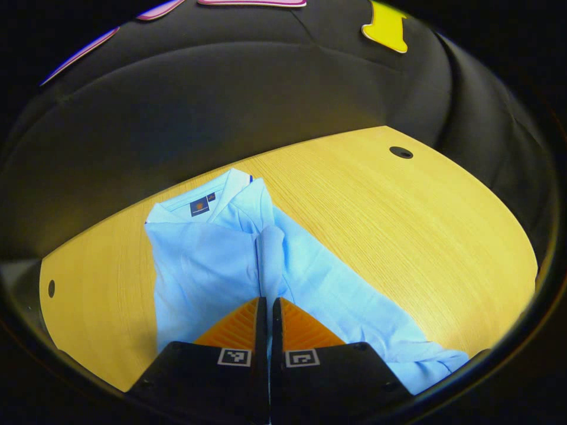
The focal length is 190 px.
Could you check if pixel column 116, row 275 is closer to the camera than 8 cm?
no
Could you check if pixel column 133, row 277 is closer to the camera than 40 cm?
yes
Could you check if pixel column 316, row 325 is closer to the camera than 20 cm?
yes
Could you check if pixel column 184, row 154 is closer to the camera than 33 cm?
yes
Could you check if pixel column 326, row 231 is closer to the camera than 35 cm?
yes
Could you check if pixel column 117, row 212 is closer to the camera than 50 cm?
yes
